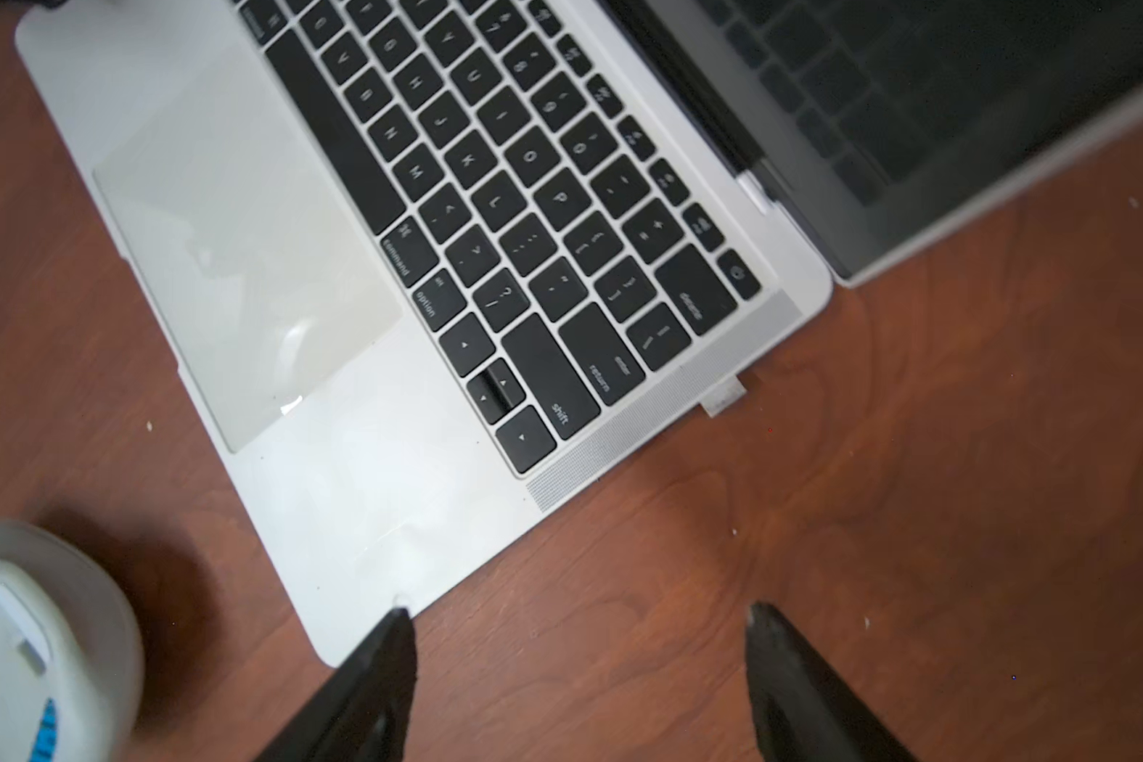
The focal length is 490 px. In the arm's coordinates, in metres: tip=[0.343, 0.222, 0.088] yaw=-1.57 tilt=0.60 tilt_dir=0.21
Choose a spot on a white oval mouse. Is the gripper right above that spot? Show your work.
White oval mouse: at (27, 655)
Where the gripper would land: (620, 543)
Gap right in the picture ≈ -0.199 m
Gap up in the picture ≈ -0.036 m
Picture right, in the arm's axes = (cos(yaw), sin(yaw)) = (cos(-1.57), sin(-1.57)) = (0.001, -1.000)
Picture up, in the arm's axes = (-sin(yaw), cos(yaw)) = (1.000, 0.001)
Move = gap right × picture right + gap up × picture up = -0.199 × (0.001, -1.000) + (-0.036) × (1.000, 0.001) = (-0.036, 0.199) m
New position = tip + move = (0.343, 0.222) + (-0.036, 0.199) = (0.307, 0.421) m
Length of the move = √((-0.036)² + 0.199²) = 0.202 m
Lined up (within 0.02 m)? 0.202 ≥ 0.02, so no
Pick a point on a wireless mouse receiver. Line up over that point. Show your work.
Wireless mouse receiver: at (726, 397)
Where the gripper would land: (620, 543)
Gap right in the picture ≈ 0.037 m
Gap up in the picture ≈ 0.047 m
Picture right, in the arm's axes = (cos(yaw), sin(yaw)) = (cos(-1.57), sin(-1.57)) = (0.001, -1.000)
Picture up, in the arm's axes = (-sin(yaw), cos(yaw)) = (1.000, 0.001)
Move = gap right × picture right + gap up × picture up = 0.037 × (0.001, -1.000) + 0.047 × (1.000, 0.001) = (0.047, -0.037) m
New position = tip + move = (0.343, 0.222) + (0.047, -0.037) = (0.390, 0.185) m
Length of the move = √(0.047² + (-0.037)²) = 0.060 m
Lined up to begin with (within 0.02 m)? 0.060 ≥ 0.02, so no
